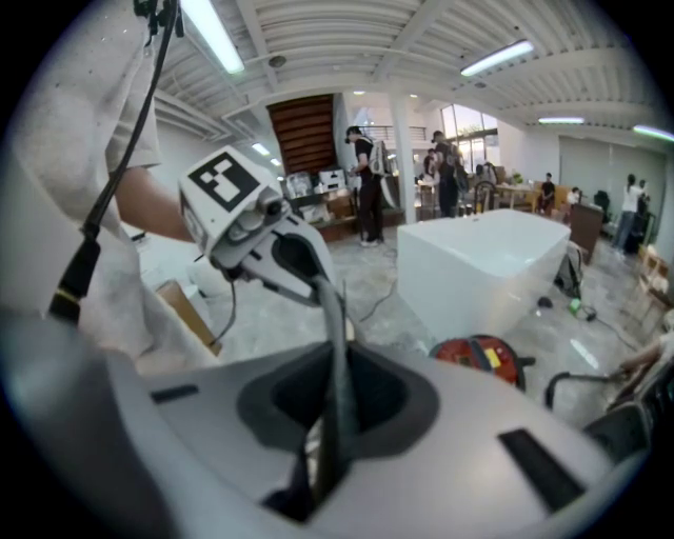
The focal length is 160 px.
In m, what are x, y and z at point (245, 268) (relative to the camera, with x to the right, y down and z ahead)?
(-0.097, 0.004, 0.146)

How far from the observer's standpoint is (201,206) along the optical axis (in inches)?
4.36

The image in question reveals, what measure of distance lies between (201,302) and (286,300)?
32.31 inches

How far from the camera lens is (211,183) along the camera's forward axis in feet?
0.39

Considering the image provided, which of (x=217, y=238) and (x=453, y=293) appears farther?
(x=453, y=293)

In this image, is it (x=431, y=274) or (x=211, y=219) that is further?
(x=431, y=274)

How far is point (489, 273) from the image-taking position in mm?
442

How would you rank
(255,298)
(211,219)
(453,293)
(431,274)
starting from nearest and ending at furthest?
(211,219) < (453,293) < (431,274) < (255,298)

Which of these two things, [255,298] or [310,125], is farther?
[310,125]

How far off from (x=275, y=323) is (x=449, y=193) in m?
3.07

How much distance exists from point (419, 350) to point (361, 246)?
5.769 ft

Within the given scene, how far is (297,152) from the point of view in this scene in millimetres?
3611

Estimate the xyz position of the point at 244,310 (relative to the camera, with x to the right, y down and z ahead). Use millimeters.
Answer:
(-981, 457, 1436)

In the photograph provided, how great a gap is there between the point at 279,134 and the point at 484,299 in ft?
14.77

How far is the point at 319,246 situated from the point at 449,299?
76.6 centimetres

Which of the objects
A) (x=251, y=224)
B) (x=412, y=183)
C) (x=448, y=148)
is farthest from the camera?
(x=412, y=183)

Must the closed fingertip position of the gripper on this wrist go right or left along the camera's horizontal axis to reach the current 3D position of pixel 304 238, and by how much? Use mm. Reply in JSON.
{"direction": "left", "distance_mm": 37}

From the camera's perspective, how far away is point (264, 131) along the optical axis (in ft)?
10.01

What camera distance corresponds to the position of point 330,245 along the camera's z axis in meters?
2.70

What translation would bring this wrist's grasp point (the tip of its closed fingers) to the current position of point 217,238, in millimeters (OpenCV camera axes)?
(-105, -77, 14)

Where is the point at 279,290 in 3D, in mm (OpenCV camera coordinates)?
(-66, 27, 162)

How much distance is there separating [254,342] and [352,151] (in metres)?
3.28

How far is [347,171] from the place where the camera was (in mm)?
3289

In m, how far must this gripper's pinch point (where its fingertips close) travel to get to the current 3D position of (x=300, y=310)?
1.31

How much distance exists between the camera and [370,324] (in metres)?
1.07

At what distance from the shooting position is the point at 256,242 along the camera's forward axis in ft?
0.51

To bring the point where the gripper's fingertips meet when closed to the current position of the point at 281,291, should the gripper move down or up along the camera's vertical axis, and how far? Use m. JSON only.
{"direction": "up", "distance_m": 0.025}
